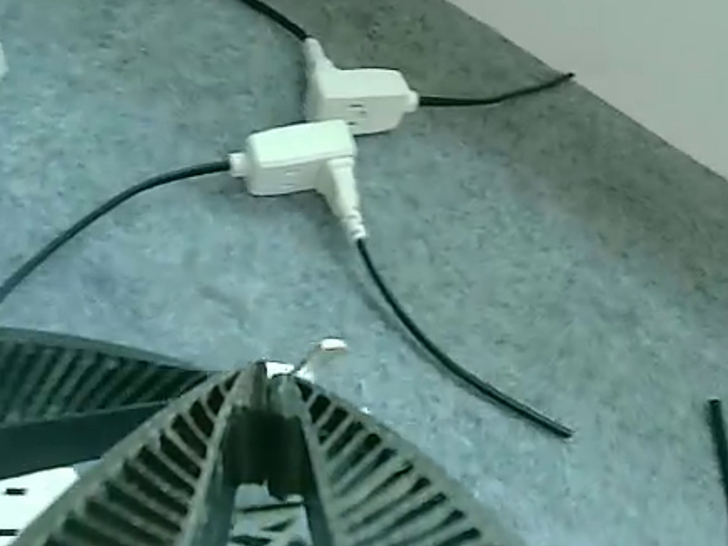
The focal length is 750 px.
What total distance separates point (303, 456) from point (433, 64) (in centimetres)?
35.6

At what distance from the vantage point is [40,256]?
0.959 ft

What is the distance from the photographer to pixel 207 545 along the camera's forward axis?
0.09m

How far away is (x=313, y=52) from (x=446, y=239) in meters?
0.12

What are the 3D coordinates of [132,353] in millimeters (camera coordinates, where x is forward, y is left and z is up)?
(142, 44, -15)

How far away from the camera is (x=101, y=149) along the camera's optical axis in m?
0.33

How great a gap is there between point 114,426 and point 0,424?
0.02 metres

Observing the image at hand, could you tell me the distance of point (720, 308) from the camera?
1.296ft

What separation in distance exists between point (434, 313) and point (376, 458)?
240 millimetres

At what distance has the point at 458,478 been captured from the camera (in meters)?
0.30

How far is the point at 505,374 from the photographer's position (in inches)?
13.20

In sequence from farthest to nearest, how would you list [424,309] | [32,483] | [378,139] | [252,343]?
[378,139] > [424,309] > [252,343] > [32,483]

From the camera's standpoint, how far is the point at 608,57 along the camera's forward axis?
0.45 m

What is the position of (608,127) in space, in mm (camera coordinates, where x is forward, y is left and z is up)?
(445, -143, 85)

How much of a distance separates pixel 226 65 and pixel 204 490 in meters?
0.32

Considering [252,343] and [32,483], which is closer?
[32,483]

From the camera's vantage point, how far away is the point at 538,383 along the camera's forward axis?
33.9cm

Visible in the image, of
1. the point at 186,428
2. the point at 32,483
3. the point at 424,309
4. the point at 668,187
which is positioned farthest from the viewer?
the point at 668,187

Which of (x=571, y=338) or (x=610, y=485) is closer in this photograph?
(x=610, y=485)

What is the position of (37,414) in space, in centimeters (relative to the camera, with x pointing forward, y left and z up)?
(13.0, 5.7, -2.5)

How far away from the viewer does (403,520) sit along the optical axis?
0.301 feet

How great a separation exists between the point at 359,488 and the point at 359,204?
270 millimetres

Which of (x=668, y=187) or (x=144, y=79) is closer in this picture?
(x=144, y=79)
